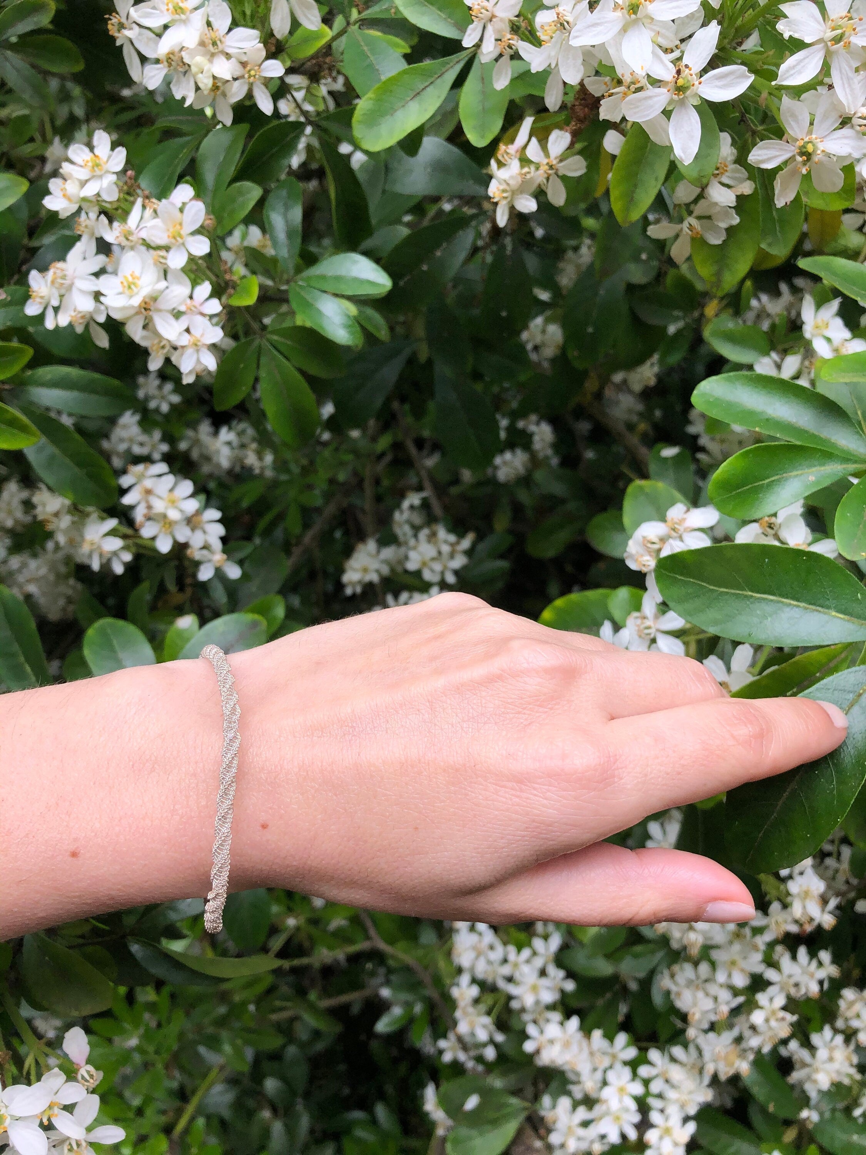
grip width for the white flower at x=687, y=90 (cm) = 2.9
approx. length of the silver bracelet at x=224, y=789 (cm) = 6.7
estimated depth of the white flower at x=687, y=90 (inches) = 10.4
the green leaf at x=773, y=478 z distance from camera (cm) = 27.5
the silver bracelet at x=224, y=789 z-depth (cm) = 26.5
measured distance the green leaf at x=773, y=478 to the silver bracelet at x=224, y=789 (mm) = 154
